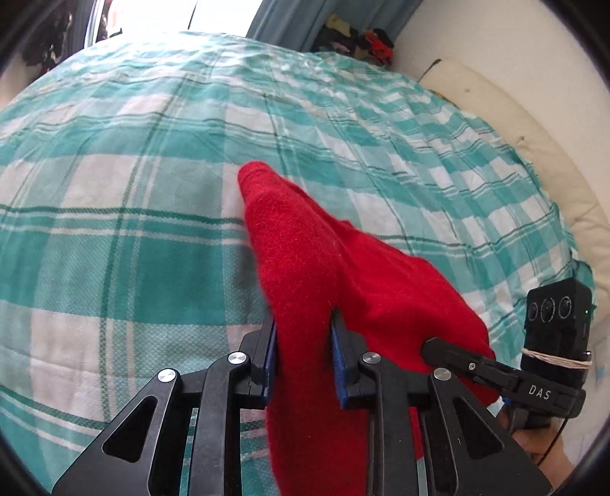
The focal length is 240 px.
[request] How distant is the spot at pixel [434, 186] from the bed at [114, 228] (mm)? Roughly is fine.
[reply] 588
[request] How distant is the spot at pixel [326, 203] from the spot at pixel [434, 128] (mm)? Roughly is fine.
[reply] 740
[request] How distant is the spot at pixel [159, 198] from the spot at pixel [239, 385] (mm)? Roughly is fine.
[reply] 182
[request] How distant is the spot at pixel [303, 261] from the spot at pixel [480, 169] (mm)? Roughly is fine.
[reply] 760
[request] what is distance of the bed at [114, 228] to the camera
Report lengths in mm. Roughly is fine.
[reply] 150
